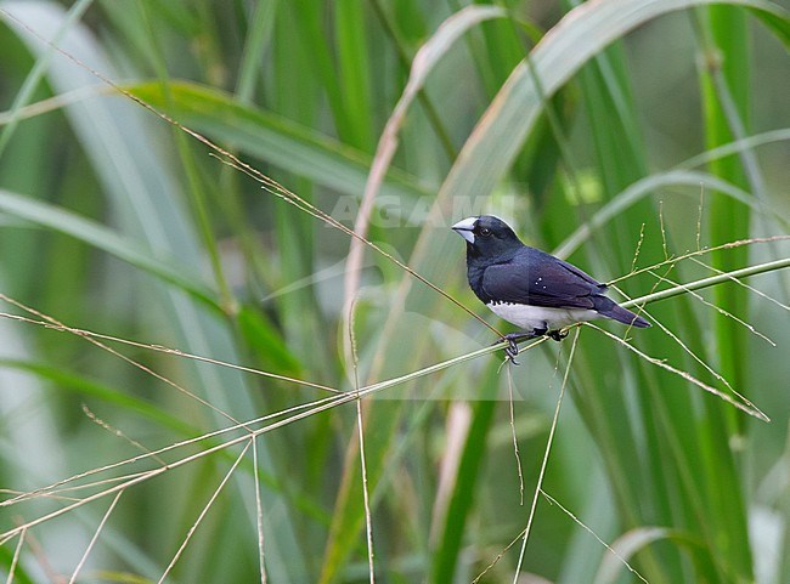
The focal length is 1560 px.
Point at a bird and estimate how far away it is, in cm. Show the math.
Location: (532, 283)
Opposite edges: (452, 227), (644, 327)
Span in the image = sqrt((644 - 452)**2 + (327 - 227)**2) = 216 px
True span ~ 10.0 cm
Distance from the camera = focal length * true span / span in the image = 1560 * 10.0 / 216 = 72.2 cm
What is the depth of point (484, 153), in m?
0.89
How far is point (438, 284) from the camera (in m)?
0.90
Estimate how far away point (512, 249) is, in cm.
72.3
